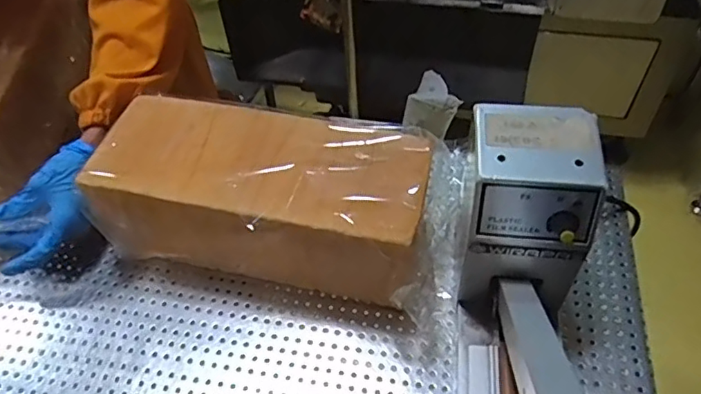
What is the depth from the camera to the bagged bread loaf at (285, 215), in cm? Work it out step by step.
Edges: (76, 180), (450, 253)
True size parallel to the image plane ≈ 41.8 cm
Size in the image = sqrt((450 - 76)^2 + (253 - 180)^2) = 381 px
Focal length ≈ 550 px
Depth = focal length * true size / size in the image = 550 * 41.8 / 381 = 60.3 cm
